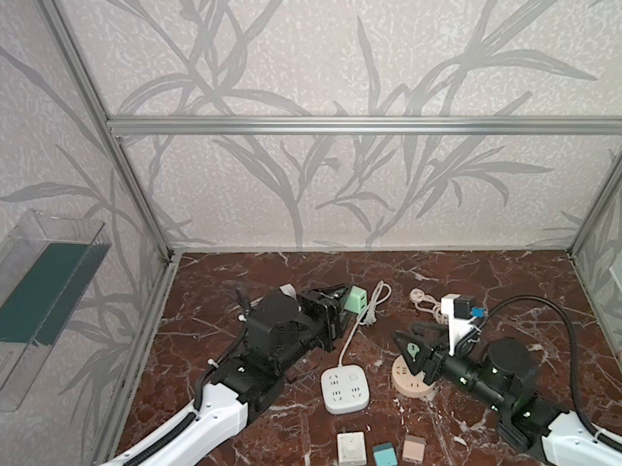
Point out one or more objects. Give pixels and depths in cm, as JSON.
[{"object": "pink plug adapter", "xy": [414, 449], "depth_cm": 86.2}, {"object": "white square power strip", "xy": [345, 388], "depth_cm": 93.5}, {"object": "teal plug adapter black cord", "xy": [384, 455], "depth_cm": 85.4}, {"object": "white square plug adapter", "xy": [351, 448], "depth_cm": 85.3}]
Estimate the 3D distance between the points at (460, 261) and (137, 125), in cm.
88.0
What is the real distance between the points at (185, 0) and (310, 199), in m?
0.500
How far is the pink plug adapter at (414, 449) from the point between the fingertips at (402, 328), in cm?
27.8
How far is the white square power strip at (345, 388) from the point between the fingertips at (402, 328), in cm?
25.5
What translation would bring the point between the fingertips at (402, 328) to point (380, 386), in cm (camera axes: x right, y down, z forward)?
-2.5, 15.0, 21.6
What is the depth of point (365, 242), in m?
1.275
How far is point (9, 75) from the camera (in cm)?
71.9
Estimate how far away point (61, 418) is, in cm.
84.4
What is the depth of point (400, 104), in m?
0.960
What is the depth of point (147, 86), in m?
0.917
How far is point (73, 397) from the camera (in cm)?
88.6
